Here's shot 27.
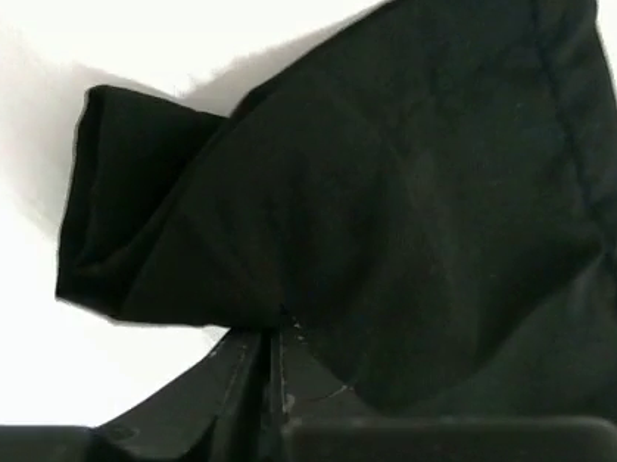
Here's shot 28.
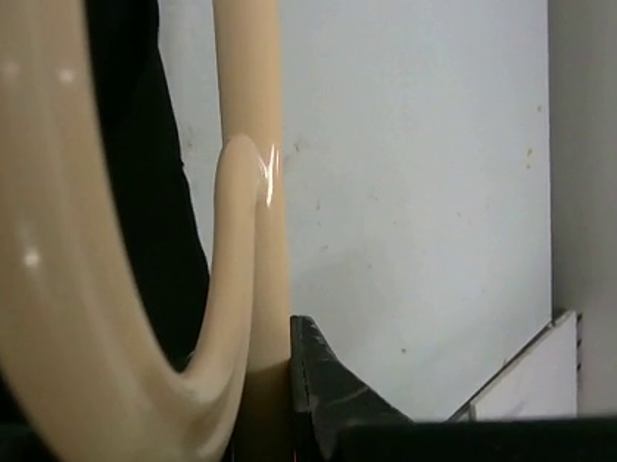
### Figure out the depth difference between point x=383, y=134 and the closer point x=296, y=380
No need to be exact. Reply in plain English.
Around 23cm, I think.

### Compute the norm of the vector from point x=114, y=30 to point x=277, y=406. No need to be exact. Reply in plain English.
Looks like 13cm.

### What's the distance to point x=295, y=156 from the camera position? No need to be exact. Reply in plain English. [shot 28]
The depth is 29cm.

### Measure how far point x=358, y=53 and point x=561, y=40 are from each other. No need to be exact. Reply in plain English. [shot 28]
About 27cm, straight-line.

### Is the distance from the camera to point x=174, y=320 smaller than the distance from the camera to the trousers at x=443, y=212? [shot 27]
Yep

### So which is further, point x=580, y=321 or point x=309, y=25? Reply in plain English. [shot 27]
Point x=580, y=321 is farther.

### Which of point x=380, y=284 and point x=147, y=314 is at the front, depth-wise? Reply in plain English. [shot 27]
Pretty sure it's point x=147, y=314.

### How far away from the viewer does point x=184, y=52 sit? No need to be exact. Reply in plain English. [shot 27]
It's roughly 14cm from the lens.

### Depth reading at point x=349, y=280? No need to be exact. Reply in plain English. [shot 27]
The camera is 17cm from point x=349, y=280.

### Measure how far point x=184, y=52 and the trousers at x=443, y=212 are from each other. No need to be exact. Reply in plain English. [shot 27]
They're about 9cm apart.

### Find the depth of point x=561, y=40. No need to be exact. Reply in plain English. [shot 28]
49cm.

